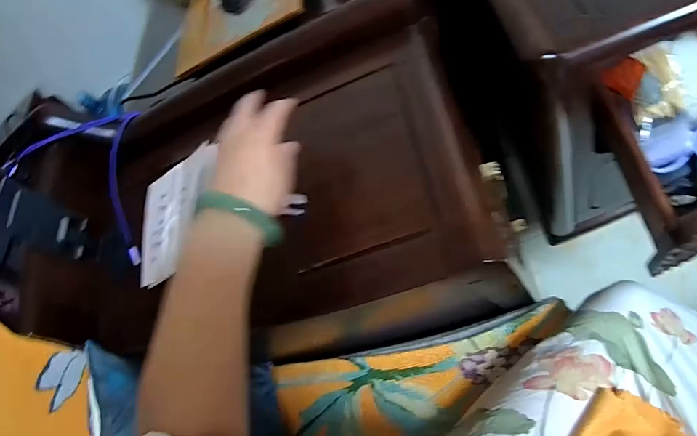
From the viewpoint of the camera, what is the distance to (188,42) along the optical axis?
64.8 centimetres

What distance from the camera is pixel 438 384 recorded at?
55.7 centimetres

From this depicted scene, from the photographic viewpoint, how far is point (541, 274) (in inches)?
36.48

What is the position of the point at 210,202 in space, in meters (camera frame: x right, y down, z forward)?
(-0.112, -0.009, 0.353)

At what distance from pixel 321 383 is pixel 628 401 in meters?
0.412

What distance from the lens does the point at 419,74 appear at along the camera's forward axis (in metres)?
0.438

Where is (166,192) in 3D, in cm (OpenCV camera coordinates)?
(-22.3, -2.3, 51.7)

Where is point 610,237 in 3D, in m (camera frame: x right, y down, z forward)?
(0.542, 0.063, 0.829)

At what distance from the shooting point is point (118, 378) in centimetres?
48.2

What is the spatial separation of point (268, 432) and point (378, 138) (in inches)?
18.19

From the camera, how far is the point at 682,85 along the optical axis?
369mm

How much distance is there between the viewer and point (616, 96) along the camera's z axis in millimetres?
413

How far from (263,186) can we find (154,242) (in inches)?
9.31

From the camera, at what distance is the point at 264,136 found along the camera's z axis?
0.371m

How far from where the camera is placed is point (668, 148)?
0.377m

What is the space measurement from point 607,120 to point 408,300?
355 mm

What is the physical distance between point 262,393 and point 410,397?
22.2 cm
